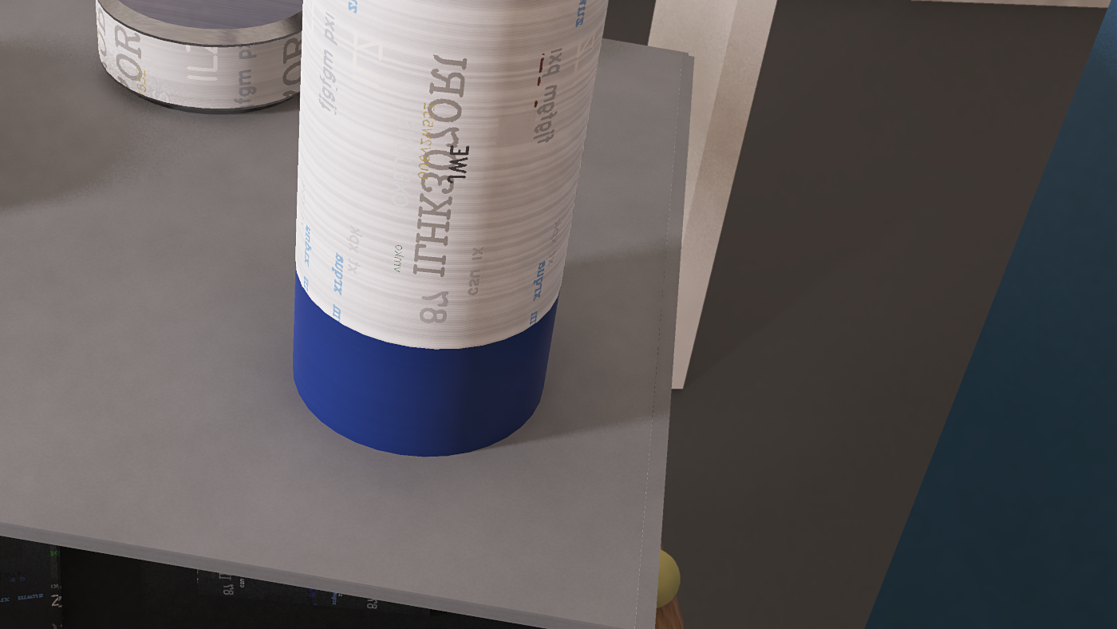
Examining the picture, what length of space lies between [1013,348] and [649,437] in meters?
0.68

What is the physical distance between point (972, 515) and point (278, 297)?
2.520 feet

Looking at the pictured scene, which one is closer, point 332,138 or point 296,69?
point 332,138

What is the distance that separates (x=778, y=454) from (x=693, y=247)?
1.122 feet

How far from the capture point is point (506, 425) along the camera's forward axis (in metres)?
0.43

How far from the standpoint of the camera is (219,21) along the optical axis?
0.54 meters

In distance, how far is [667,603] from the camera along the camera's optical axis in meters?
0.98

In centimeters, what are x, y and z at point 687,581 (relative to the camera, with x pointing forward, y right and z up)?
(200.5, 17.2, -35.6)

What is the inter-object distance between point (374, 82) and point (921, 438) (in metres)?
2.05

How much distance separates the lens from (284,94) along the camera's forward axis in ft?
1.83

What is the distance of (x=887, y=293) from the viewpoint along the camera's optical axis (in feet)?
8.50

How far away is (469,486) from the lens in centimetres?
41.9

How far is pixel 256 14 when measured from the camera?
543 mm

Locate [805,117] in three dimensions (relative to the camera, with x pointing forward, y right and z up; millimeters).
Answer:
(3036, 499, 398)

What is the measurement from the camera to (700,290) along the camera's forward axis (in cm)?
219.3

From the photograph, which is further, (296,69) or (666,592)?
(666,592)

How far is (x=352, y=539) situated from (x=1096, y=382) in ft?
2.23

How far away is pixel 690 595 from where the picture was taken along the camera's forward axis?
1986 millimetres

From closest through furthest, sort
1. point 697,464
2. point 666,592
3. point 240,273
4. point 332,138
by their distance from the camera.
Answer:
1. point 332,138
2. point 240,273
3. point 666,592
4. point 697,464

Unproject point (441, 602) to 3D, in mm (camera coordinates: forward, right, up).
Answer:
(388, -30, -74)

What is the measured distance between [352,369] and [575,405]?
75mm

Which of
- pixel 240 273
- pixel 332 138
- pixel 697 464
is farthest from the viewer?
pixel 697 464

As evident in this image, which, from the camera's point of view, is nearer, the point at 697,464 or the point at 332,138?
the point at 332,138
